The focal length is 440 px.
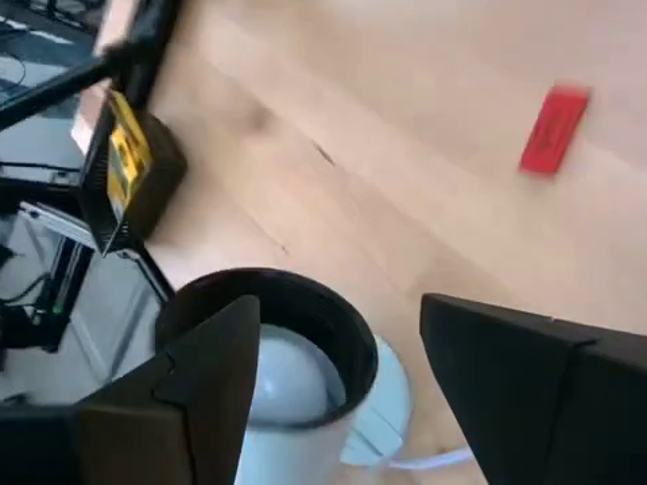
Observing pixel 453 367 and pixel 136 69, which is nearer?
pixel 453 367

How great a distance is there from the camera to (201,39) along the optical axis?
47.1 centimetres

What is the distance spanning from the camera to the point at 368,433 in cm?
30.6

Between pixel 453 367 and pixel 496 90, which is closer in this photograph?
pixel 453 367

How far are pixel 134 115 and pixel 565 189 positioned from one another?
1.272ft

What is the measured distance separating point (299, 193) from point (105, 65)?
29.4 cm

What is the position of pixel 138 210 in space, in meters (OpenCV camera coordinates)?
(-0.205, -0.035, 0.473)

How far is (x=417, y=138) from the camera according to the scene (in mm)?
310

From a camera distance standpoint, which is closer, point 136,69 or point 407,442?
point 407,442

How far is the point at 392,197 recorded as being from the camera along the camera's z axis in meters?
0.321

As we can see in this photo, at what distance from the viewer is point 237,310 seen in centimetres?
9.4

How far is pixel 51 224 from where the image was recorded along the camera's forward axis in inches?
20.50

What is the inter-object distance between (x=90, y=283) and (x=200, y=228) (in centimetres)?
28.8

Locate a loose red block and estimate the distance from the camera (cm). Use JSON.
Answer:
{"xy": [553, 131], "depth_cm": 25.5}

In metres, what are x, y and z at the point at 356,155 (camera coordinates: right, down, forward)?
(0.025, -0.068, 0.341)

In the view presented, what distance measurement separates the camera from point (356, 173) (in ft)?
1.118

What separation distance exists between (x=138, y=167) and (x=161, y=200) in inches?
2.04

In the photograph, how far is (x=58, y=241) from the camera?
621mm
